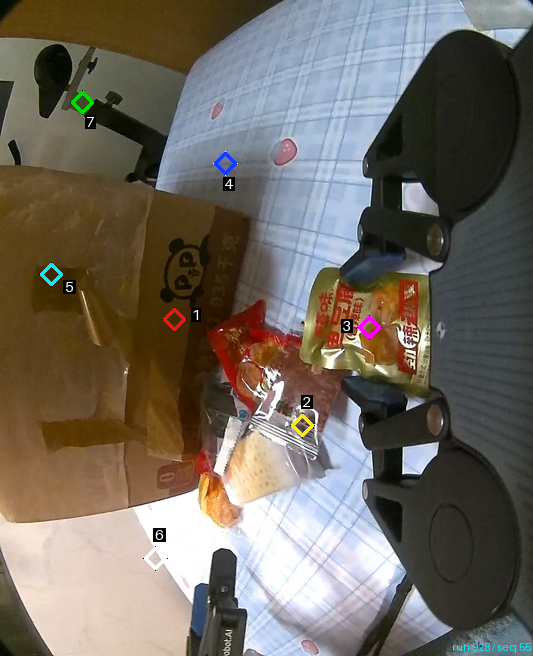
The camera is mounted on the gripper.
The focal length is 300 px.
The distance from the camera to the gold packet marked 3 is 11.3 cm.
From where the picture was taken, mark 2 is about 16.0 cm away.
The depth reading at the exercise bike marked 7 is 53.2 cm.
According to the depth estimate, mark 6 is 77.5 cm from the camera.
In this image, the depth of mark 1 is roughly 20.4 cm.
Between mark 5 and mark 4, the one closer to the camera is mark 5.
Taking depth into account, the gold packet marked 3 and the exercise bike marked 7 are 91.9 cm apart.
